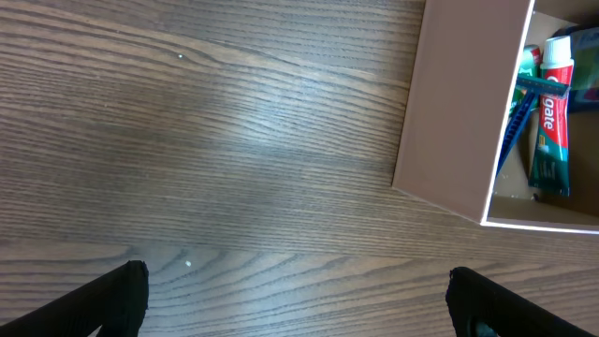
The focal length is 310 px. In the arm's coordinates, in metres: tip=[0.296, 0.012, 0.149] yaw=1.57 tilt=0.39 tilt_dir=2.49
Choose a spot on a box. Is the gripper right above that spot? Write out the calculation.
Box: pixel (477, 32)
Going straight down, the gripper lands at: (251, 183)
Error right in the image ≈ 0.143 m
Error up in the image ≈ 0.108 m
Image right, in the arm's axes = (cos(yaw), sin(yaw)) = (cos(1.57), sin(1.57)) = (0.001, 1.000)
Image up, in the arm's axes = (-sin(yaw), cos(yaw)) = (-1.000, 0.001)
Move = error right * image right + error up * image up = 0.143 * (0.001, 1.000) + 0.108 * (-1.000, 0.001) = (-0.108, 0.143) m
Target = tip + move = (0.296, 0.012) + (-0.108, 0.143) = (0.188, 0.155) m
Distance to move = sqrt((-0.108)^2 + 0.143^2) = 0.179 m
Lined up (within 0.02 m)? 0.179 >= 0.02, so no
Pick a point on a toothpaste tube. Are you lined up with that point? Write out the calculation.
Toothpaste tube: pixel (549, 178)
Going straight down, the gripper lands at: (251, 183)
Error right in the image ≈ 0.283 m
Error up in the image ≈ -0.003 m
Image right, in the arm's axes = (cos(yaw), sin(yaw)) = (cos(1.57), sin(1.57)) = (0.001, 1.000)
Image up, in the arm's axes = (-sin(yaw), cos(yaw)) = (-1.000, 0.001)
Move = error right * image right + error up * image up = 0.283 * (0.001, 1.000) + (-0.003) * (-1.000, 0.001) = (0.003, 0.283) m
Target = tip + move = (0.296, 0.012) + (0.003, 0.283) = (0.299, 0.295) m
Distance to move = sqrt(0.003^2 + 0.283^2) = 0.283 m
Lined up (within 0.02 m)? 0.283 >= 0.02, so no
